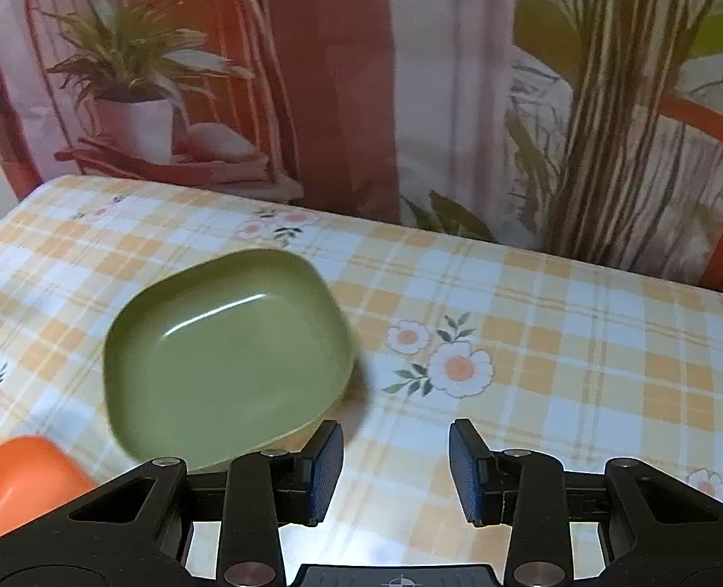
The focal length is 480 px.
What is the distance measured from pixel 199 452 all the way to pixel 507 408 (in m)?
0.17

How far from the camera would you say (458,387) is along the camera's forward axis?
0.898 ft

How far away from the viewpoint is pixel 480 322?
306 mm

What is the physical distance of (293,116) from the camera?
0.45m

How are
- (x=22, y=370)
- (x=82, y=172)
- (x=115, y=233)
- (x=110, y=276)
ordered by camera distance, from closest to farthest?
(x=22, y=370)
(x=110, y=276)
(x=115, y=233)
(x=82, y=172)

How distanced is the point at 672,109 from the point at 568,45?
0.09 metres

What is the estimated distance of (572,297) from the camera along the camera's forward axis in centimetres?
31.5

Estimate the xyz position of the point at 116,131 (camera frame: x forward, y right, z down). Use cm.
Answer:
(55.9, -32.1, -21.2)

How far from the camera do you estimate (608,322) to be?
29.5 centimetres

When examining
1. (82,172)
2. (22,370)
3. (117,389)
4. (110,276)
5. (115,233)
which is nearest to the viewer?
(117,389)

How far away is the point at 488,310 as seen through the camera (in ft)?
1.03

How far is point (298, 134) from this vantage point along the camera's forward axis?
466mm

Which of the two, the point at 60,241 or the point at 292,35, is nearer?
the point at 292,35

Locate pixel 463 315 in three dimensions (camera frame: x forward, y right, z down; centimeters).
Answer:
(31.2, 6.5, 1.4)

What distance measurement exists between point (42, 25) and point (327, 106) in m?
0.43

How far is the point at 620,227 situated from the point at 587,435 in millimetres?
207

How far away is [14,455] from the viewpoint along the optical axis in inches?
8.67

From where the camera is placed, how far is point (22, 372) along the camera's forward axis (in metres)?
0.31

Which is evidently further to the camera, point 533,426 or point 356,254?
point 356,254

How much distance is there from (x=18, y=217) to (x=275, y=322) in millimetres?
409

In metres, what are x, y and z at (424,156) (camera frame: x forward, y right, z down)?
(0.418, 0.054, -0.121)

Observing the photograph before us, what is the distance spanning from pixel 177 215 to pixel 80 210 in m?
0.14

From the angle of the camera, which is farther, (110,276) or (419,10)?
(110,276)
